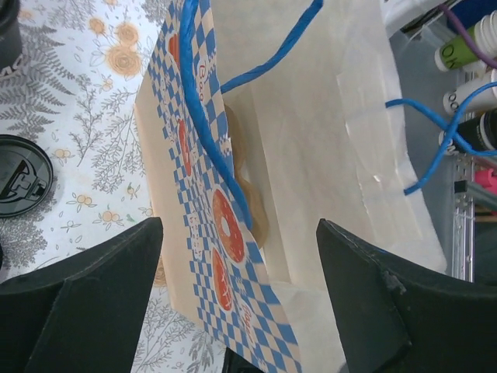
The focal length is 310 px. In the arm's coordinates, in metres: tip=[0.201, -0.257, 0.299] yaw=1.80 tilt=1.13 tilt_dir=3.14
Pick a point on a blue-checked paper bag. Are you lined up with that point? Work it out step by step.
Blue-checked paper bag: at (216, 275)
Where the gripper would land if it went straight down: (147, 241)
Error right in the picture ≈ 0.031 m
Error up in the picture ≈ -0.032 m
Picture right, in the arm's axes = (cos(yaw), sin(yaw)) = (cos(1.80), sin(1.80)) = (-0.227, 0.974)
Picture up, in the arm's axes = (-sin(yaw), cos(yaw)) = (-0.974, -0.227)
Move = error right × picture right + error up × picture up = 0.031 × (-0.227, 0.974) + (-0.032) × (-0.974, -0.227) = (0.024, 0.037) m
New position = tip + move = (0.201, -0.257) + (0.024, 0.037) = (0.225, -0.220) m
Distance to move = √(0.024² + 0.037²) = 0.044 m
Lined up (within 0.02 m)? 0.044 ≥ 0.02, so no
